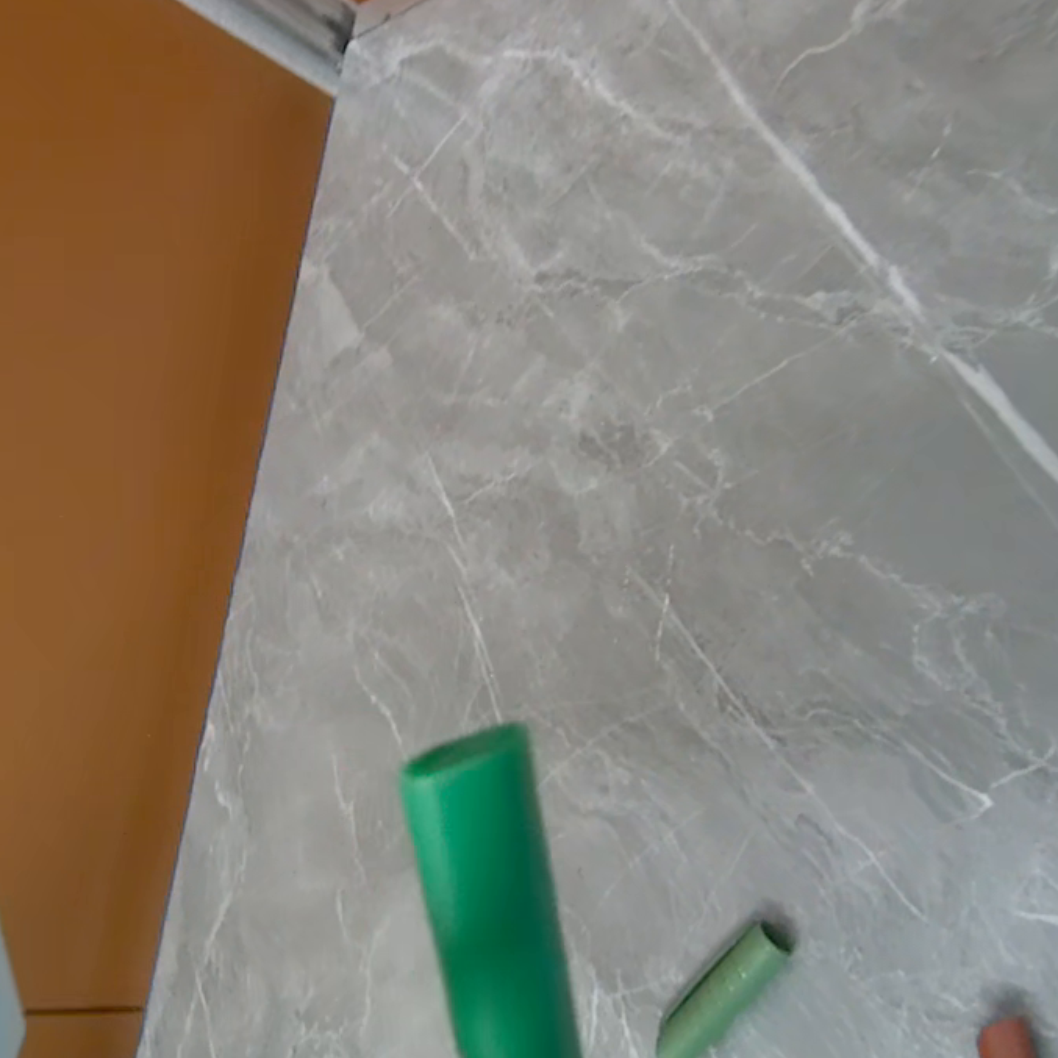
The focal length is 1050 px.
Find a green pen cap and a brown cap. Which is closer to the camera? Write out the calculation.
Green pen cap: pixel (471, 786), depth ≈ 9.2 cm
Brown cap: pixel (1002, 1047), depth ≈ 27.1 cm
Compare the depths: 9.2 < 27.1
Closer: green pen cap
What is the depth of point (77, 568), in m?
0.64
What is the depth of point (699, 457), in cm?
39.3
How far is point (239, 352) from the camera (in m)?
0.70
